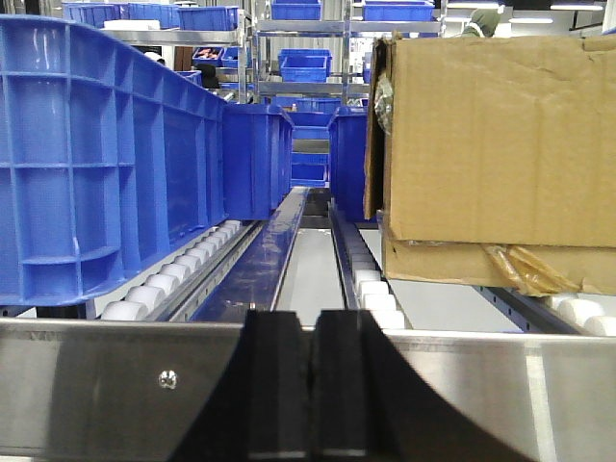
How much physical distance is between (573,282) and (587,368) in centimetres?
16.1

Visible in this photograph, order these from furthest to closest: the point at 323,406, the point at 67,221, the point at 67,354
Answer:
1. the point at 67,221
2. the point at 67,354
3. the point at 323,406

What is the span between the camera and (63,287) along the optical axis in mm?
288

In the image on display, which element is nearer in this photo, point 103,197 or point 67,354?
point 67,354

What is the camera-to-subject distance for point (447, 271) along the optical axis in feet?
1.29

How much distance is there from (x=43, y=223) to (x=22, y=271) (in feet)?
0.10

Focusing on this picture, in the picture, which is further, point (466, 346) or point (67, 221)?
point (67, 221)

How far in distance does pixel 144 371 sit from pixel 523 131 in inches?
12.16

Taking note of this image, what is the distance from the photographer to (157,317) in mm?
309

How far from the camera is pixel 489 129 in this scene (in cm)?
36.5

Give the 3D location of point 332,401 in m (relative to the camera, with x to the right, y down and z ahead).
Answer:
(0.004, 0.032, 0.083)

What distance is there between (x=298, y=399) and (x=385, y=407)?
0.02m

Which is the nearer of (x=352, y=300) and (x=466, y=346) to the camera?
(x=466, y=346)

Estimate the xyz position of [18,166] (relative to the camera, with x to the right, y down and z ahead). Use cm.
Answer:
(-16.2, -2.9, 27.0)

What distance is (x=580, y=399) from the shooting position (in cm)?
23.7

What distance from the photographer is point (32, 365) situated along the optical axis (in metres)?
0.22

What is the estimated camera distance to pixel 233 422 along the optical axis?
0.249 feet

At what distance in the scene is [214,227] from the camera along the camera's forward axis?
61.9cm

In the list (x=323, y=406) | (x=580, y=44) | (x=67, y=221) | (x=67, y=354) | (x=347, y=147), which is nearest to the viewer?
(x=323, y=406)

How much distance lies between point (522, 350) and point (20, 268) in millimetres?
276

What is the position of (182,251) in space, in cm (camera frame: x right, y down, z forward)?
(-13.7, 3.7, 52.0)

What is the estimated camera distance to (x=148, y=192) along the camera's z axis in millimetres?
379

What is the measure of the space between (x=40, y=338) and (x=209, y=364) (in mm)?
75
